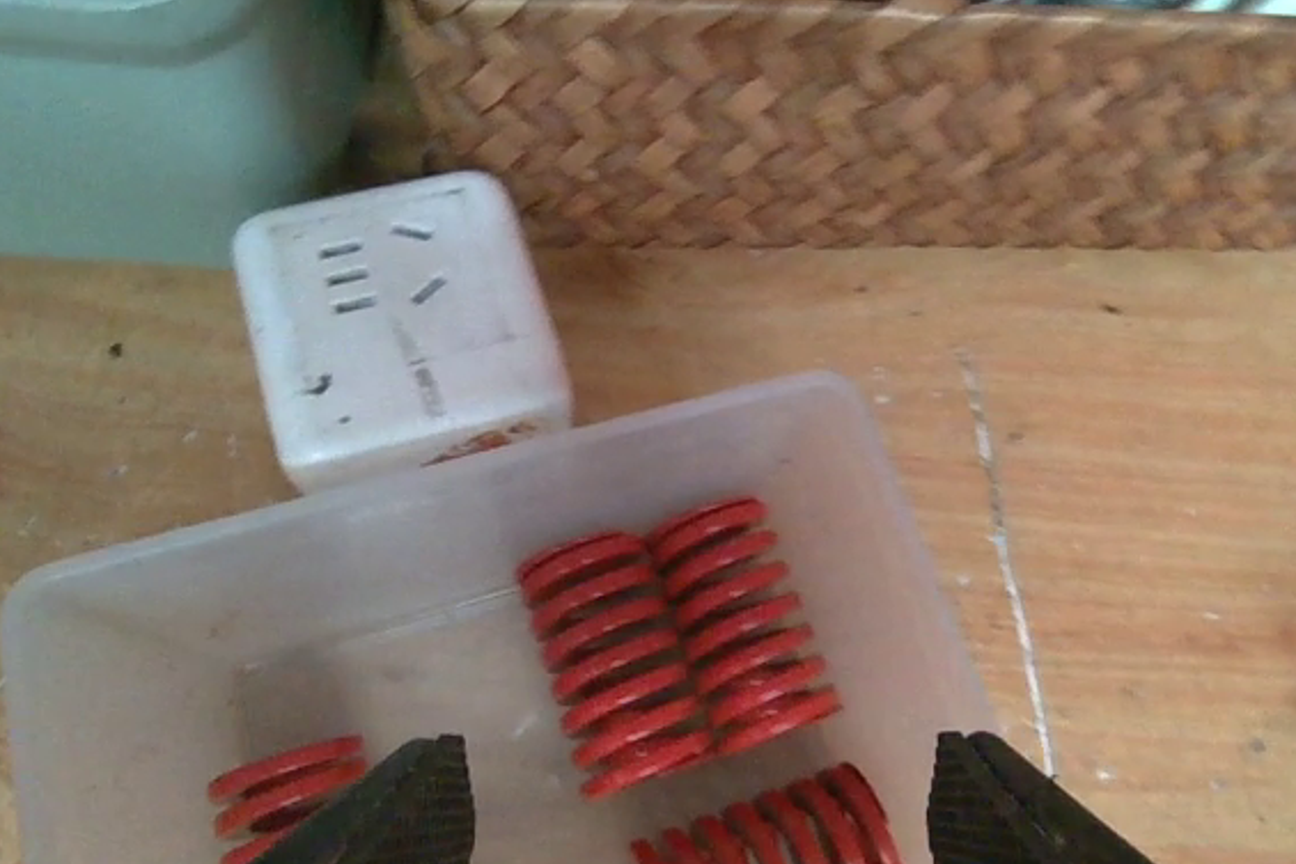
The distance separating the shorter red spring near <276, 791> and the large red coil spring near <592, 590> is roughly 7 cm.
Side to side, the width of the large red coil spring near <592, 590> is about 3 cm.
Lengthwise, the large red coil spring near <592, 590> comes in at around 5 cm.
